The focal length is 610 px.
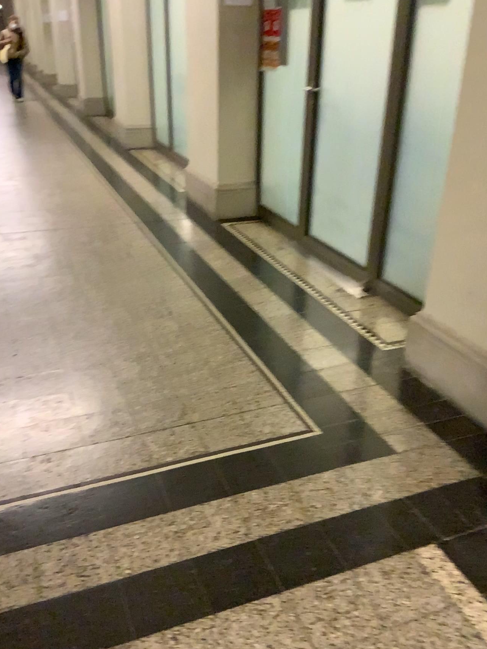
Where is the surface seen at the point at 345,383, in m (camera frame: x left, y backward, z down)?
(-0.44, -2.60, 0.25)

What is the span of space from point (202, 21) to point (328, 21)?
1.29m

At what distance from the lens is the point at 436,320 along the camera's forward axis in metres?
2.55

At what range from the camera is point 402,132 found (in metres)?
3.21

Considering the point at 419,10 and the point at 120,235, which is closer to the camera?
the point at 419,10

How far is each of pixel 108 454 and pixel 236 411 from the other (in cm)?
53

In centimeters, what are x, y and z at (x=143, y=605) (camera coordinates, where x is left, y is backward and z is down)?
(26, -155, 72)

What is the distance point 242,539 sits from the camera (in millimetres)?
1774

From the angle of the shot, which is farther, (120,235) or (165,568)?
(120,235)

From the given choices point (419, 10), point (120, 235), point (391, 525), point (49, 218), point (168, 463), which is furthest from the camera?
point (49, 218)

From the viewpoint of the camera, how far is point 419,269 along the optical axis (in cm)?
313

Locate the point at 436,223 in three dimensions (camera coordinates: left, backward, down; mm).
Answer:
(-779, -2438, -406)

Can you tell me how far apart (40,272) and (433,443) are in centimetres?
267

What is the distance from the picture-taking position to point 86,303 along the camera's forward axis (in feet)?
10.9

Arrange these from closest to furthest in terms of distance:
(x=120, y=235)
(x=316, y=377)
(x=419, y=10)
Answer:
(x=316, y=377) → (x=419, y=10) → (x=120, y=235)

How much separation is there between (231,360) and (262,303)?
2.22 ft

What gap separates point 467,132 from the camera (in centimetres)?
218

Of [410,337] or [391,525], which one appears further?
[410,337]

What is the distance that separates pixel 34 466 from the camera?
81.6 inches

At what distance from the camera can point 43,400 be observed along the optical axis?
245 centimetres

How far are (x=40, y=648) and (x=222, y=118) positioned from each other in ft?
13.3

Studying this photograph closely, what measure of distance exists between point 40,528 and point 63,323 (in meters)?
1.49

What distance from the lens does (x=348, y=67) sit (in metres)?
3.54
